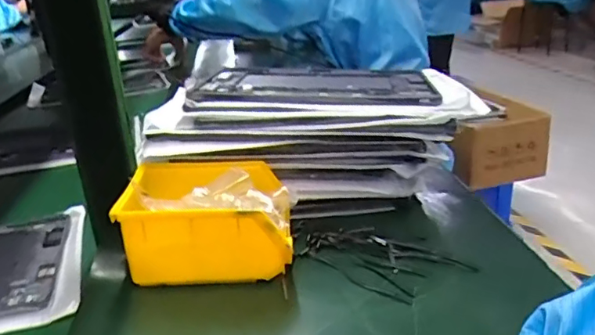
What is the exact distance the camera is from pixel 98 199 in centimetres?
46.4

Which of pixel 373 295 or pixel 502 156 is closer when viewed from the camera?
pixel 373 295

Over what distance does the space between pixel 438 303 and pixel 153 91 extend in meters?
0.883

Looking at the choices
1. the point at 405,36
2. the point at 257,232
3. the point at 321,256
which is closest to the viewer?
the point at 257,232

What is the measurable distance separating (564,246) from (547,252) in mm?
351

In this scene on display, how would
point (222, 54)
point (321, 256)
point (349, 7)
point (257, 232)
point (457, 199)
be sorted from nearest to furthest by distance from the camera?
point (257, 232) < point (321, 256) < point (457, 199) < point (349, 7) < point (222, 54)

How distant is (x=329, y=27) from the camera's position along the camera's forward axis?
119.3 centimetres

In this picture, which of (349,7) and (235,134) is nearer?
(235,134)

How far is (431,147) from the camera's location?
0.534m

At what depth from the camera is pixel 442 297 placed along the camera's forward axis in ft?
1.377

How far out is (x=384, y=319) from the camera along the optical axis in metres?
0.396

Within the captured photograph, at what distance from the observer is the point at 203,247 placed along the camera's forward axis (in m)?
0.425

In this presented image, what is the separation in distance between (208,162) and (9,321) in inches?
8.08

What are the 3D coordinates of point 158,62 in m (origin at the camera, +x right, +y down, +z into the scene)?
(-0.352, -0.267, 1.350)

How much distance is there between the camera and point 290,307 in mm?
409

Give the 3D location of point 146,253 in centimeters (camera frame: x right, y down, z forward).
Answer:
(-12.0, 6.9, 42.5)

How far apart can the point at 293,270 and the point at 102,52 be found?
0.778 ft

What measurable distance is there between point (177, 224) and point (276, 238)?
7.8cm

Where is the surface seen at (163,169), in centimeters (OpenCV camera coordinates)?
(-12.6, 0.2, 50.0)

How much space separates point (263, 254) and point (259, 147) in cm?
11.9

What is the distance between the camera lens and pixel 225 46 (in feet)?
5.148

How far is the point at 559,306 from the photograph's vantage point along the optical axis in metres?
0.291

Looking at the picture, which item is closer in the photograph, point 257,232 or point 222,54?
point 257,232
